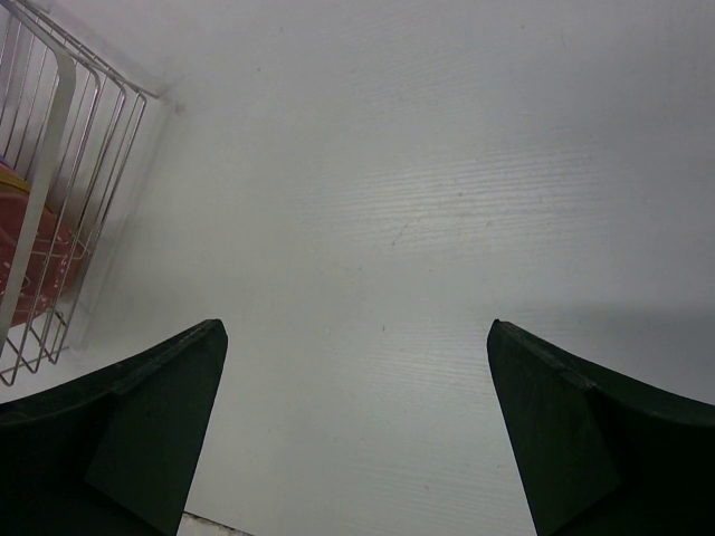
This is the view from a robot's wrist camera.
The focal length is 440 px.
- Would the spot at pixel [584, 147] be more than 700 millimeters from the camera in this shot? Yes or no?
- No
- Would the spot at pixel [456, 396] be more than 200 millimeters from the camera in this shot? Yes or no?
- Yes
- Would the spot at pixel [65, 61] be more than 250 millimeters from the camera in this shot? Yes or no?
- Yes
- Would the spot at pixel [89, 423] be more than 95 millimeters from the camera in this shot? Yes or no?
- No
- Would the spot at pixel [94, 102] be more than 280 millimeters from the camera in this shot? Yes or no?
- Yes
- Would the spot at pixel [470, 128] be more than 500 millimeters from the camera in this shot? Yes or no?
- No
